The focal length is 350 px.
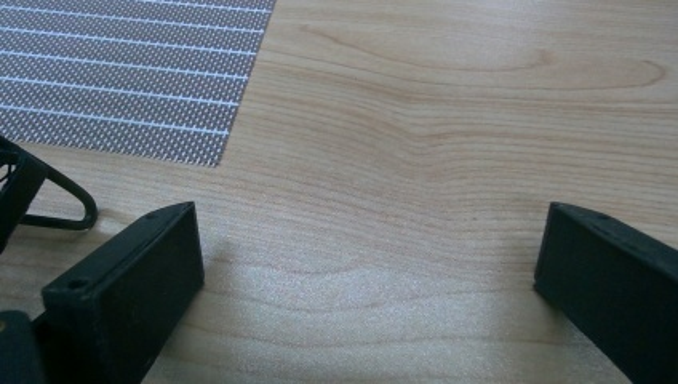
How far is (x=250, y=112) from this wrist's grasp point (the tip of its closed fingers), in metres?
0.05

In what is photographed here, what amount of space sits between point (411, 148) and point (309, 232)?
44 mm

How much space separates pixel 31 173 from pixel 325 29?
110 mm

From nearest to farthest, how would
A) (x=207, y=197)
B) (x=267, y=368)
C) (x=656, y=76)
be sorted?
(x=267, y=368) → (x=207, y=197) → (x=656, y=76)

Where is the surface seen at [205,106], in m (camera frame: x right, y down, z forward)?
(-0.047, -0.030, 0.124)

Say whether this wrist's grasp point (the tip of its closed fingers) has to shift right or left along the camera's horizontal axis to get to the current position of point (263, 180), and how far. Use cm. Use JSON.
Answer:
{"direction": "left", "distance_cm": 3.3}

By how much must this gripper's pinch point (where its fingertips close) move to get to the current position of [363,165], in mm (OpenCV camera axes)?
(-1, -15, 1)

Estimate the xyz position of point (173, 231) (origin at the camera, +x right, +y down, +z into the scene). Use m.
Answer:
(-0.035, 0.008, 0.074)

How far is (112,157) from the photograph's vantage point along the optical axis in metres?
0.12

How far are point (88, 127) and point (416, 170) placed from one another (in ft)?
0.37

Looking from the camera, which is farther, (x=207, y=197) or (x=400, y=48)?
(x=400, y=48)

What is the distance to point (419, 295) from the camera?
0.10 meters

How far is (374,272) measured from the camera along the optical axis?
0.10 meters

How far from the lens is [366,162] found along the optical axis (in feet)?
0.37

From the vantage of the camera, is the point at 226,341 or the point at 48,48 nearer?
the point at 226,341

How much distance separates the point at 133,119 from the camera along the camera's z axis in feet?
0.40

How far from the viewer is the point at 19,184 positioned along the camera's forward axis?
7.2 centimetres

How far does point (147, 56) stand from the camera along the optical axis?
0.441ft

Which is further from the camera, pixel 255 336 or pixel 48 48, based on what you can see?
pixel 48 48

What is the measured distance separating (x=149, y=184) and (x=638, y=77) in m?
0.18

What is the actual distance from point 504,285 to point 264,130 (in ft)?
0.29

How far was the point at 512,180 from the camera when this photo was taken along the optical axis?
0.364 feet

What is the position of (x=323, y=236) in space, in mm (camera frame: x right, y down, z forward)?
(-4, 13, 103)

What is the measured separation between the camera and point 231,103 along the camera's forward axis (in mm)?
124

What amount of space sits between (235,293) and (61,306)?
0.05 metres

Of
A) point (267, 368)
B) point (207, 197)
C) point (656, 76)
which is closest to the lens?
point (267, 368)

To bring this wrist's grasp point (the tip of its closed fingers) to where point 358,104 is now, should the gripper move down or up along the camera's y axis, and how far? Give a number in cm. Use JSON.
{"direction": "up", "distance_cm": 3.8}
